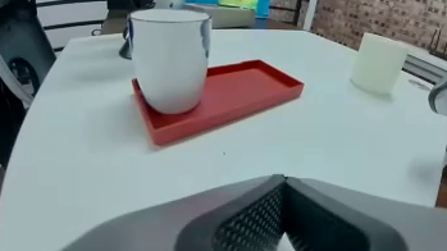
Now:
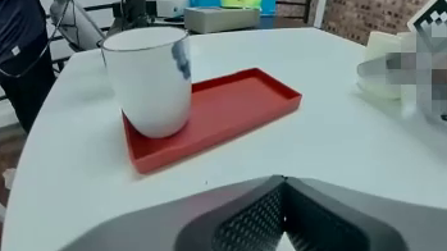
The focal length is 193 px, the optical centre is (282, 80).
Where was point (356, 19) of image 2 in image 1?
[344, 27]
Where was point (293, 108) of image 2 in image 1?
[296, 95]
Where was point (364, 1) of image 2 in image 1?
[352, 10]
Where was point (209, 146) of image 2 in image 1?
[222, 123]
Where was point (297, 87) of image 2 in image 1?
[299, 78]
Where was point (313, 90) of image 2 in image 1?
[312, 82]
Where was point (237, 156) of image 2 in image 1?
[250, 133]
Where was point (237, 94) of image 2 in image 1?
[243, 81]
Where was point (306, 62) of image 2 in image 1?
[302, 59]
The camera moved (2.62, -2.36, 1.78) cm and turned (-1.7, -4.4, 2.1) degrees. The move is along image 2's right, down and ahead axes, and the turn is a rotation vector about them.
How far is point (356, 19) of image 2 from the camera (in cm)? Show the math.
Match in image 1: (344, 27)
Lens distortion: small
Corrected for the turn = (344, 27) rotated by (1.7, 4.4, -2.1) degrees = (359, 17)
Disparity in x = 359 - 356 = 3 px, too small to triangulate
Depth by eye ~ 219.2 cm
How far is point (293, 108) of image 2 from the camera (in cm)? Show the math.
Match in image 1: (296, 95)
Lens distortion: small
Corrected for the turn = (296, 95) rotated by (1.7, 4.4, -2.1) degrees = (311, 89)
Disparity in y = 89 - 108 = -19 px
Pixels from centre = 89 - 80 = 9 px
Depth = (focal length * move down - pixels from centre * move ahead) / disparity = (193 * (-2.36) - 9 * 1.78) / (-19) = (-455.48 - 16.02) / (-19) = -471.5 / (-19) = 24.8 cm
